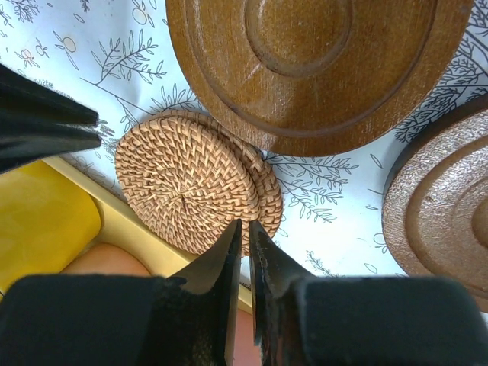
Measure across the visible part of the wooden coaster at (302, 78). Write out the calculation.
Real size: about 10.0 cm
Edge pixels: (186, 77), (439, 77)
Size in pixels = 439 - 186 = 253 px
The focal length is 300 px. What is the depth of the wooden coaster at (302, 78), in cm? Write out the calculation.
Distance from the camera = focal length * real size / size in pixels = 300 * 10.0 / 253 = 11.9 cm
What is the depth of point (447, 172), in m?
0.114
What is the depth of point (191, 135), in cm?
15.1
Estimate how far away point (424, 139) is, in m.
0.113
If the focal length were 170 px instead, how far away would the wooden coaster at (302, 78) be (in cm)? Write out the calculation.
Distance from the camera = focal length * real size / size in pixels = 170 * 10.0 / 253 = 6.7 cm
